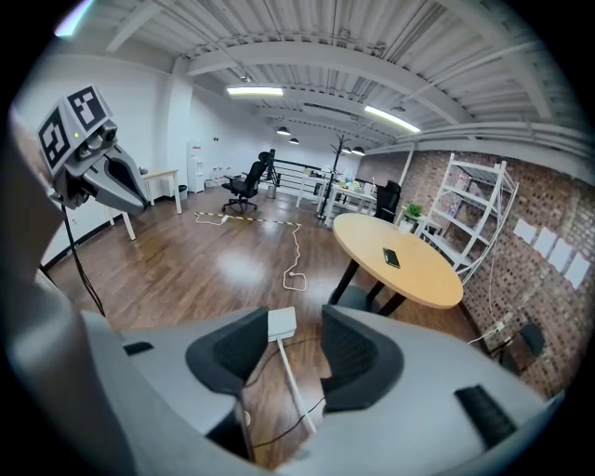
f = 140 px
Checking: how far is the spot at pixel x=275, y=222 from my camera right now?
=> 2369 mm.
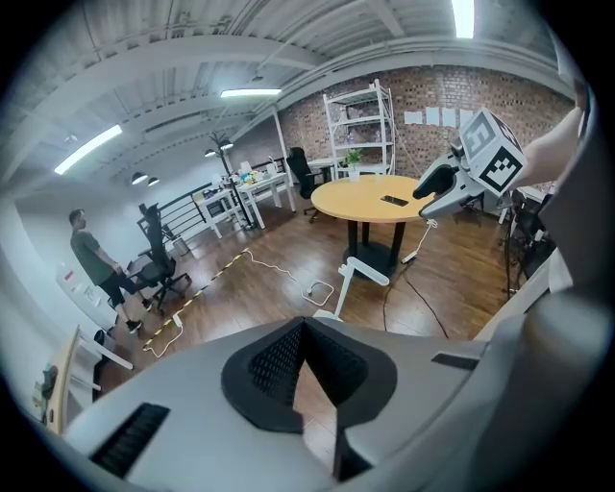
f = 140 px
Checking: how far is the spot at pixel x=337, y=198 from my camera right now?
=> 974 mm.
